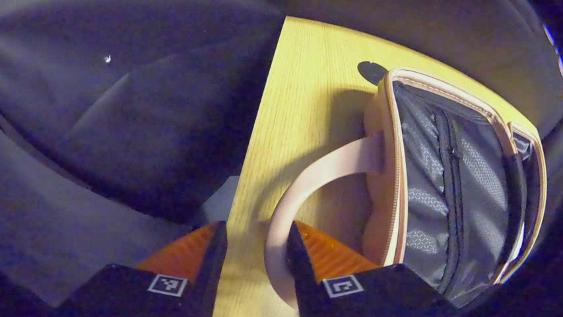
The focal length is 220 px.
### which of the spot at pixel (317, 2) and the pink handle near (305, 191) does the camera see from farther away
Given the spot at pixel (317, 2) and the pink handle near (305, 191), the farther one from the lens is the spot at pixel (317, 2).

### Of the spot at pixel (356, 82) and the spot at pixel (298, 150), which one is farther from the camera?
In this photo, of the spot at pixel (298, 150) and the spot at pixel (356, 82), the more distant one is the spot at pixel (356, 82).

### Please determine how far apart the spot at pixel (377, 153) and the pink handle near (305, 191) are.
The direct distance between the spot at pixel (377, 153) and the pink handle near (305, 191) works out to 6.2 centimetres.

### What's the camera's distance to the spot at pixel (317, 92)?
From where the picture was taken, the spot at pixel (317, 92) is about 21.3 centimetres away.

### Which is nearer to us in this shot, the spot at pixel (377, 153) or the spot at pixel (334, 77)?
Of the spot at pixel (377, 153) and the spot at pixel (334, 77), the shallower in depth is the spot at pixel (377, 153).

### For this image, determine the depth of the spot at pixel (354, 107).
The range from the camera to the spot at pixel (354, 107) is 21.3 centimetres.

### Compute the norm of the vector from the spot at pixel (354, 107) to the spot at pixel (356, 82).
The spot at pixel (356, 82) lies at a distance from the spot at pixel (354, 107) of about 4.4 centimetres.

